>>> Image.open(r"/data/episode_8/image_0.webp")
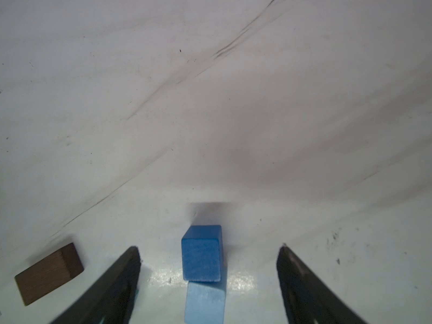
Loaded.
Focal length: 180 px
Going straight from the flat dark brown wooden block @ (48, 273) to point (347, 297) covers 27 cm.
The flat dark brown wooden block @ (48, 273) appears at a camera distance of 17 cm.
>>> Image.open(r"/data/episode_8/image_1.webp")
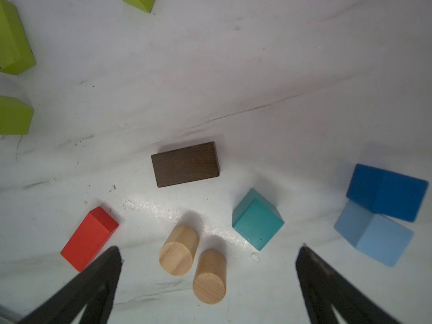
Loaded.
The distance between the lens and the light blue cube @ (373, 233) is 14 cm.
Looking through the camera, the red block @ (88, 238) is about 18 cm away.
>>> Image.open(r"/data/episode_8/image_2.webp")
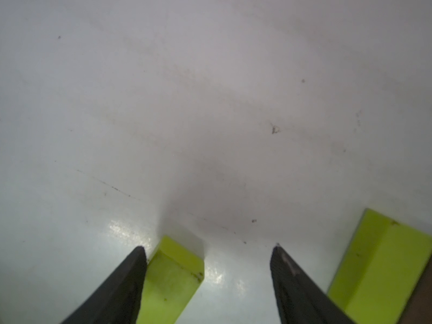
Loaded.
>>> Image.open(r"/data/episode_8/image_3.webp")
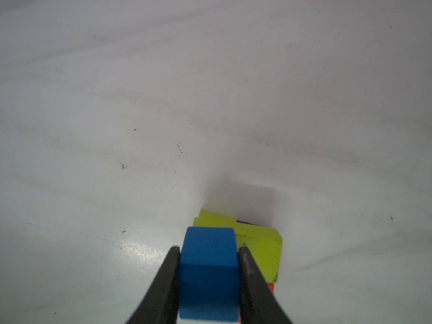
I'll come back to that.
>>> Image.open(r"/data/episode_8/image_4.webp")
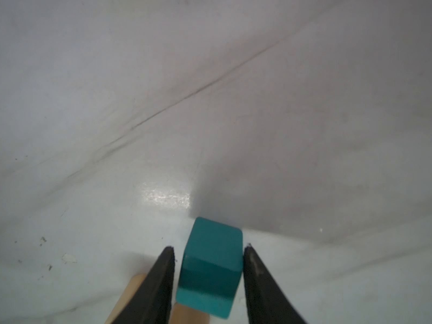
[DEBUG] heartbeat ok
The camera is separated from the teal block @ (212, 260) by 9 cm.
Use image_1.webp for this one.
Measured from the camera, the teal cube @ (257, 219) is 15 cm away.
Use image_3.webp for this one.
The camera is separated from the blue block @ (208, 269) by 9 cm.
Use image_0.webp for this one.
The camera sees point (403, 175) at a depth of 15 cm.
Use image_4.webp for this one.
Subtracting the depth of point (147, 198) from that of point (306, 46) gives -3 cm.
